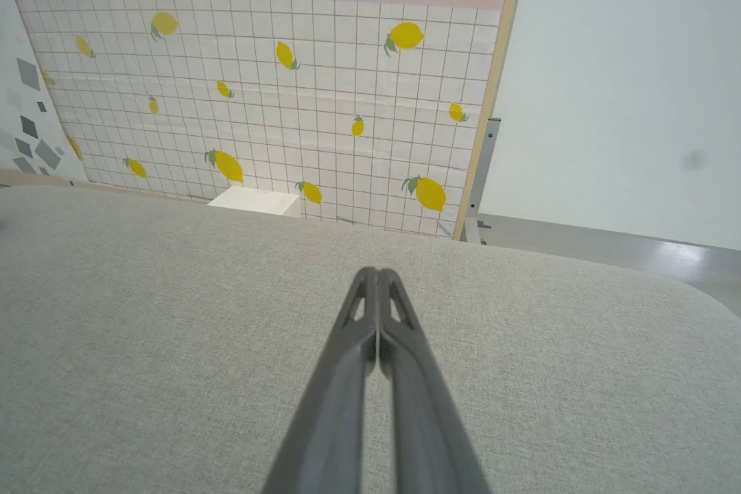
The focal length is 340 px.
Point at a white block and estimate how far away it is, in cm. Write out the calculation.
Location: (250, 200)
Opposite edges: (219, 195), (299, 206)
Apparent size = √((299 - 219)² + (206 - 195)²) = 81 px
Physical size ≈ 23.9 cm
Distance = focal length × physical size / apparent size = 340 × 23.9 / 81 = 100.3 cm
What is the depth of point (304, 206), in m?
1.027
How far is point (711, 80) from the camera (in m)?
0.798
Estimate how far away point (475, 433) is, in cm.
21.7
